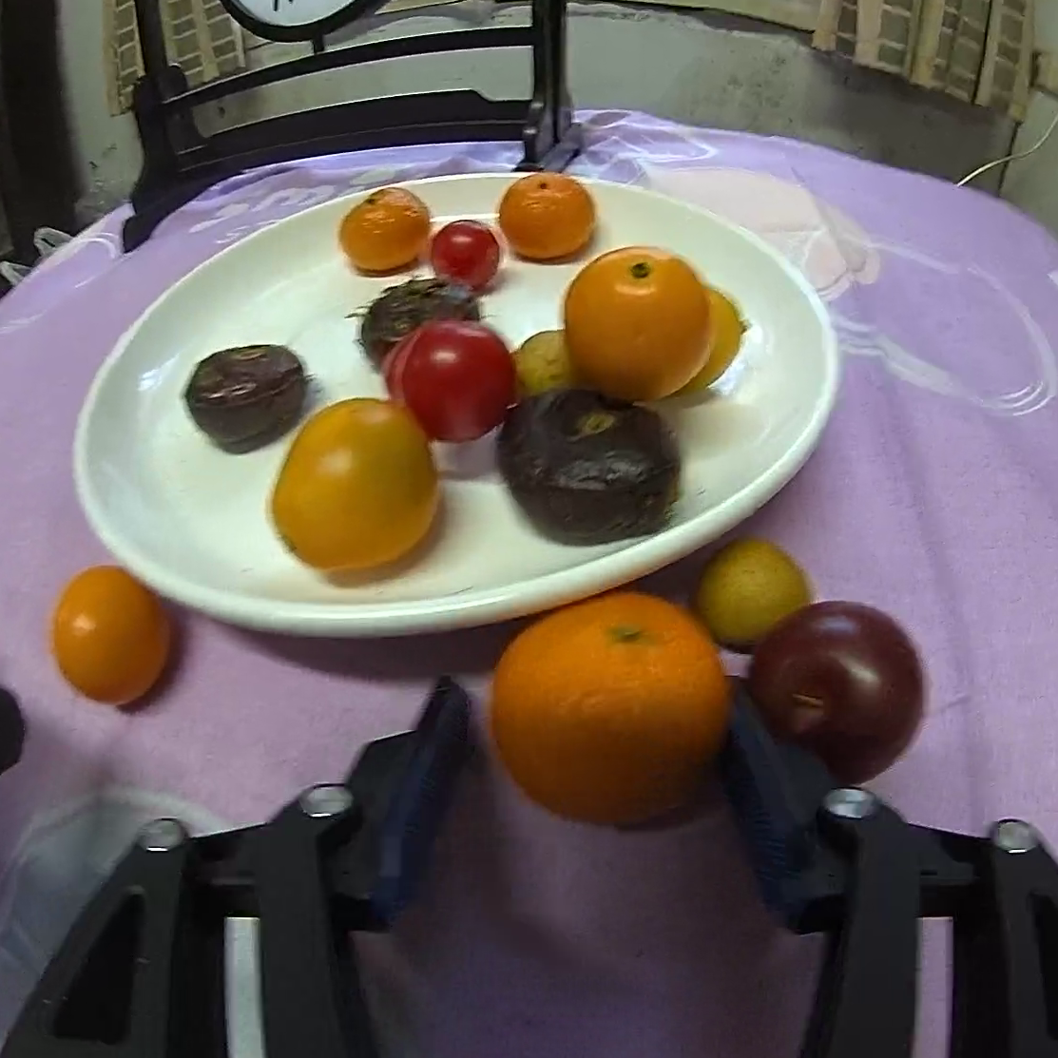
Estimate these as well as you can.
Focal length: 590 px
Does the small yellow-green fruit at (752, 590) lie within pixel columns 0 to width / 2?
A. no
B. yes
Answer: A.
From the camera's view, which side of the dark plum should I push, left or right, to slide it away from the small orange fruit at (110, 633)?
A. left
B. right
Answer: A.
Suppose a light puff of air blows the small orange fruit at (110, 633) slightly toward the camera's right. Do the small orange fruit at (110, 633) and the dark plum end up closer together or further apart?
A. closer together
B. further apart
Answer: A.
